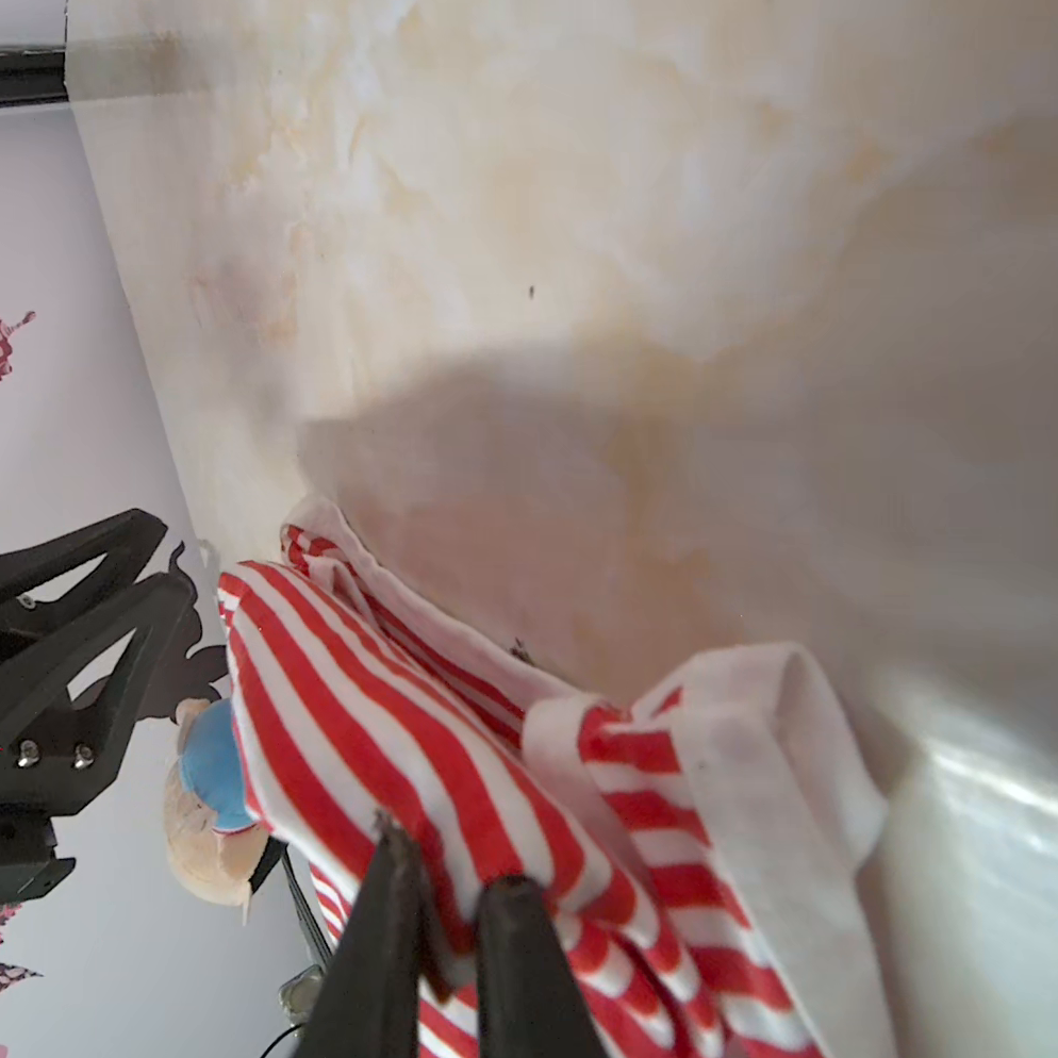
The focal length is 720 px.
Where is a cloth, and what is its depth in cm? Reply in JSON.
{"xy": [688, 814], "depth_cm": 9.6}
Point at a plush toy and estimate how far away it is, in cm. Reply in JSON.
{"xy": [212, 832], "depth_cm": 52.1}
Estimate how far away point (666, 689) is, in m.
0.103
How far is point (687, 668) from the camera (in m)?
0.101
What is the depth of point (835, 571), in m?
0.086
